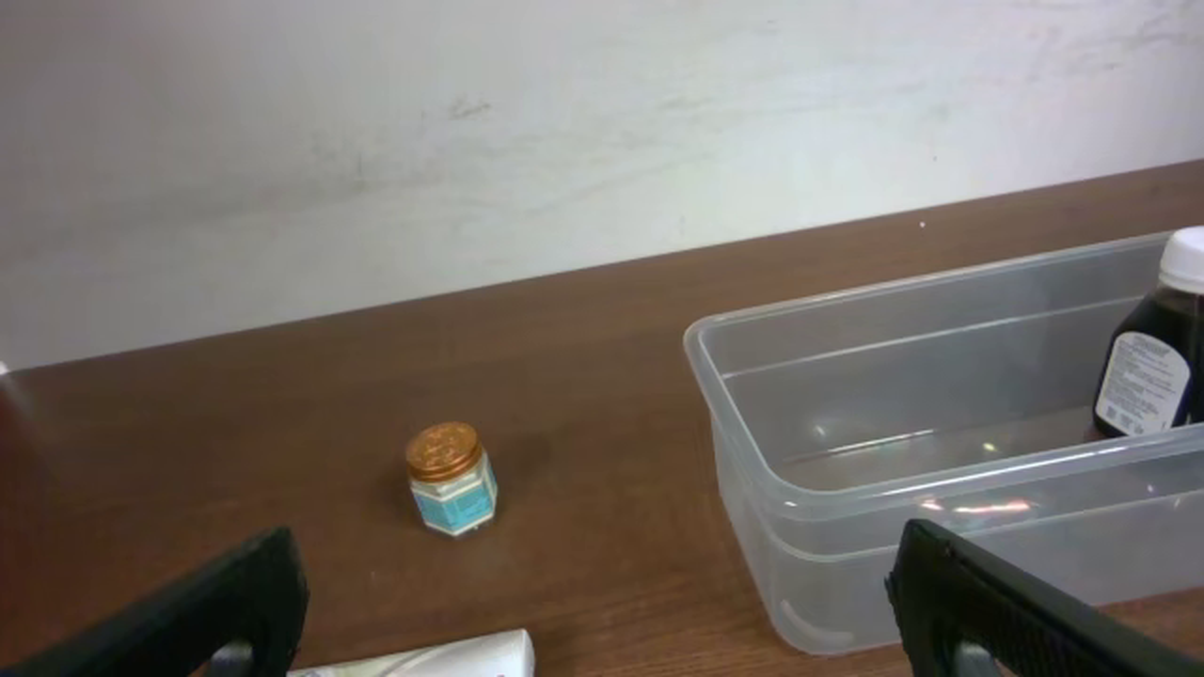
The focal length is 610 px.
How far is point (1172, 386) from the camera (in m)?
0.279
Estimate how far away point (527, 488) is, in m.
0.360
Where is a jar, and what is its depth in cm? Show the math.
Position in the image: (454, 486)
Endpoints: (434, 428), (468, 531)
Size in pixels = sqrt((468 - 434)**2 + (531 - 428)**2) = 108 px
Real size ~ 5.9 cm
Depth = focal length * real size / size in pixels = 610 * 5.9 / 108 = 33.3 cm
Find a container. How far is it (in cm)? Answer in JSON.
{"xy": [900, 392], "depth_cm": 33.3}
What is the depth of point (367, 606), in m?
0.301
